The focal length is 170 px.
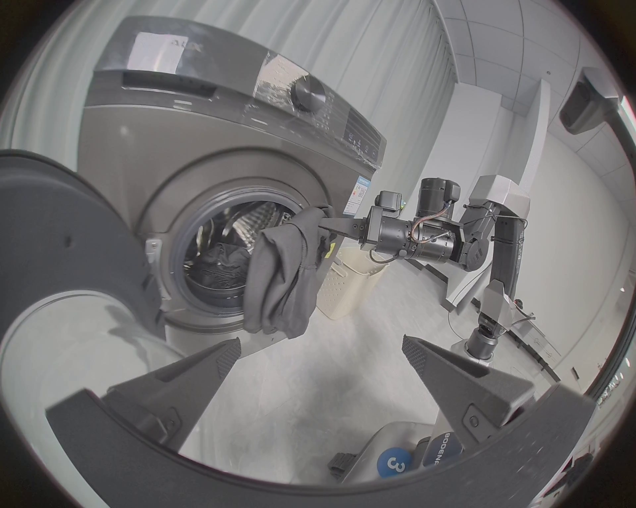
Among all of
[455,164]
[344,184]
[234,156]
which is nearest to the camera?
[234,156]

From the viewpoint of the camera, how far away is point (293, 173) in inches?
11.94

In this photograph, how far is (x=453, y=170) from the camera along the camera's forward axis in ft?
5.995

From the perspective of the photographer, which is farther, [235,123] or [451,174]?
[451,174]

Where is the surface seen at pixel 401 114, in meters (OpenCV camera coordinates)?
(0.728, -1.199, 1.135)

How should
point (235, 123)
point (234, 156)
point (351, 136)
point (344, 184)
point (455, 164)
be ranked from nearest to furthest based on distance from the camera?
point (235, 123), point (234, 156), point (351, 136), point (344, 184), point (455, 164)

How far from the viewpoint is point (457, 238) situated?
0.226 m

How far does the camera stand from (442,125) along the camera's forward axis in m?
1.727

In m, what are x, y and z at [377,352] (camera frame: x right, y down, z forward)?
(0.328, 0.547, 0.828)

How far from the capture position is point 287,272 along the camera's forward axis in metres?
0.221

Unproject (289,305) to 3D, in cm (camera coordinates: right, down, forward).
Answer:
(-4.3, 7.8, 24.6)

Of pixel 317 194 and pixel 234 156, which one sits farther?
pixel 317 194

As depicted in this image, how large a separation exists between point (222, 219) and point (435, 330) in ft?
5.372

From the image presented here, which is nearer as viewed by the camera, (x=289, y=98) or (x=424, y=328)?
(x=289, y=98)

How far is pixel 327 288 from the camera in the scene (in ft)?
2.974

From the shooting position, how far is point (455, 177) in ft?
6.006

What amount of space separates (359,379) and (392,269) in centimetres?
153.6

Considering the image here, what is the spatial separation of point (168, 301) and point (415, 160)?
2.464 meters

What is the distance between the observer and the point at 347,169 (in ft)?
1.224

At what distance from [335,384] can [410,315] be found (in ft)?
3.082

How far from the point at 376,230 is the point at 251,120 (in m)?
0.231

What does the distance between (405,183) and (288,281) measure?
223.5 cm

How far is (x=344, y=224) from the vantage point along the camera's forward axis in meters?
0.251
